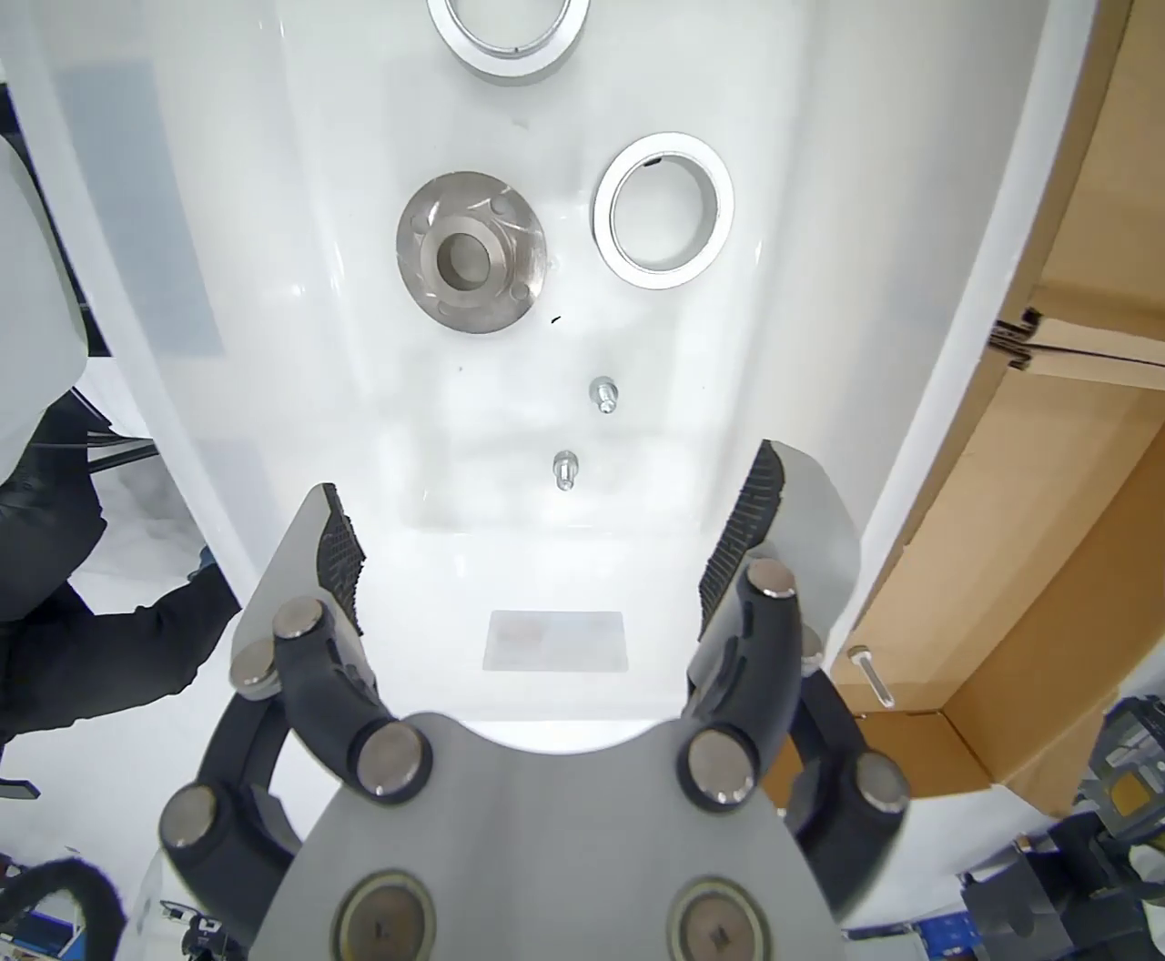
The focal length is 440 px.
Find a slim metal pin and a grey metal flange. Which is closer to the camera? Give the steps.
Slim metal pin: at (865, 663), depth: about 28.8 cm
Grey metal flange: at (471, 253), depth: about 15.0 cm
Depths: 15.0 < 28.8
Answer: grey metal flange
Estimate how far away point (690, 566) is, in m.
0.257
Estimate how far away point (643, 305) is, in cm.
17.7
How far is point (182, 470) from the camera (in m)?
0.113
